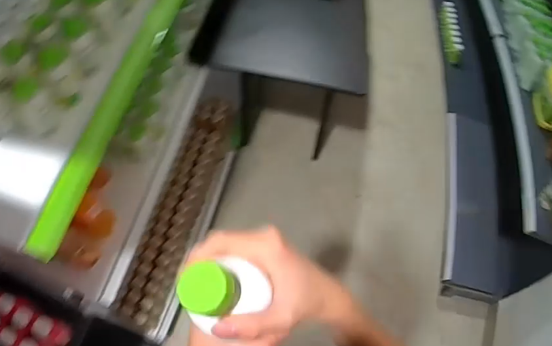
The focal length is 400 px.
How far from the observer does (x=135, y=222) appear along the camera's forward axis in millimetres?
1002

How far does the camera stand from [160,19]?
844 mm

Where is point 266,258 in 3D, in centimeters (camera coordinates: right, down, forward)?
(-0.6, 7.0, 33.4)

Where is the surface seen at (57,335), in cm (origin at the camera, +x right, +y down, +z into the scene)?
(-46.3, 37.3, 75.1)

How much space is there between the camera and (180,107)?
1186 millimetres

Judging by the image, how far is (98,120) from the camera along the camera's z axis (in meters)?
0.694

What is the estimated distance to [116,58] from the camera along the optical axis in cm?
74.8

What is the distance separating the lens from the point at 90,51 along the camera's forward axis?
68.6cm

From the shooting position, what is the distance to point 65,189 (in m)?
0.617

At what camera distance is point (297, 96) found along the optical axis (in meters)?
1.993

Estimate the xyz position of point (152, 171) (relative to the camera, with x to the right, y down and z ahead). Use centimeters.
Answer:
(-33.6, -0.5, 106.5)

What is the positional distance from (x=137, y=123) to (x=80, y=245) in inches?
14.60

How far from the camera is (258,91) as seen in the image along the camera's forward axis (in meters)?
1.981

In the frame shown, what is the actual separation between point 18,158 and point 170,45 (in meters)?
0.576
